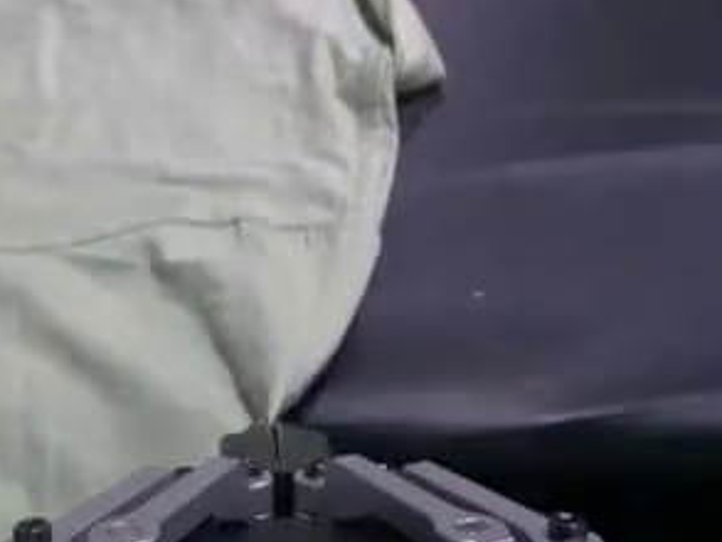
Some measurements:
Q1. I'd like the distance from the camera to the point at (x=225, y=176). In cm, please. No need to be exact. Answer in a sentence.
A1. The point at (x=225, y=176) lies at roughly 33 cm from the camera.

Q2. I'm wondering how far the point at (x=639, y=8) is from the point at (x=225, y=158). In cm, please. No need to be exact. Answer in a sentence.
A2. A straight line from the point at (x=225, y=158) to the point at (x=639, y=8) would be 25 cm long.

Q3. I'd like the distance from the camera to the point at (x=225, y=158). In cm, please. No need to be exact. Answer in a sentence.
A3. From the lens, the point at (x=225, y=158) is about 34 cm away.

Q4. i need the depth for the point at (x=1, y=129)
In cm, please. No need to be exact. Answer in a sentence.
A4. The point at (x=1, y=129) sits 35 cm from the camera.

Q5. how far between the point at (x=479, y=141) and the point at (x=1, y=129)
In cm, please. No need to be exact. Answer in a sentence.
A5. As the crow flies, the point at (x=479, y=141) to the point at (x=1, y=129) is 22 cm.

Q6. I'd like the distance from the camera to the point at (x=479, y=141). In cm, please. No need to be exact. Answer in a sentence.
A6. The z-distance from the camera to the point at (x=479, y=141) is 37 cm.

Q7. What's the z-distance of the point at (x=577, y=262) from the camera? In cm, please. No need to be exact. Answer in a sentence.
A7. The point at (x=577, y=262) sits 33 cm from the camera.

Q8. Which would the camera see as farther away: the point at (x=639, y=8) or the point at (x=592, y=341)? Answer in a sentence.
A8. Given the point at (x=639, y=8) and the point at (x=592, y=341), the farther one from the lens is the point at (x=639, y=8).

